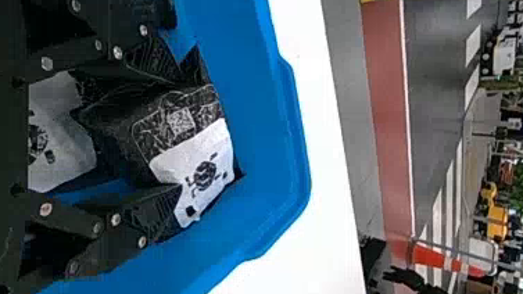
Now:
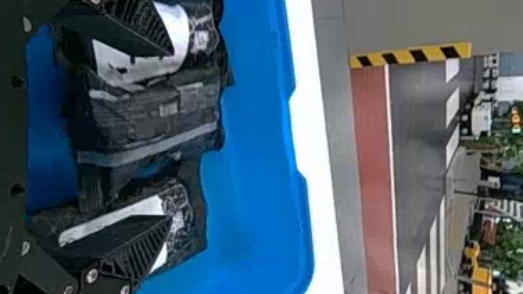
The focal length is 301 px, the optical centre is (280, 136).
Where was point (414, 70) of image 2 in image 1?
[432, 0]
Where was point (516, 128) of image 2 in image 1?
out of view
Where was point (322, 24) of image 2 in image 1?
out of view
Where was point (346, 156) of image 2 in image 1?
[358, 99]
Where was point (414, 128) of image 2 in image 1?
[431, 68]
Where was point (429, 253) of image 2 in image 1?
[445, 195]
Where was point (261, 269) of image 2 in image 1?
[247, 190]
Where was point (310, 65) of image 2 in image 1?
out of view
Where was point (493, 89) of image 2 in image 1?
[519, 23]
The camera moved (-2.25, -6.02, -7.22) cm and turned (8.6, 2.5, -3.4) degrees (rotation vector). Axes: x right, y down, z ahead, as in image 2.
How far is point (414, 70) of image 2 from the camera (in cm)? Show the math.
Match in image 1: (432, 0)
Lens distortion: small
With the camera's turn undone = (432, 0) rotated by (-8.6, -2.5, 3.4) degrees = (415, 61)
Disparity in y = 61 - 70 = -9 px, too small to triangulate
Depth by eye ≈ 394.0 cm
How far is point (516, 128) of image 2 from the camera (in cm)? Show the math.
Match in image 1: out of view, so can't triangulate
Depth by eye ≈ 761.2 cm
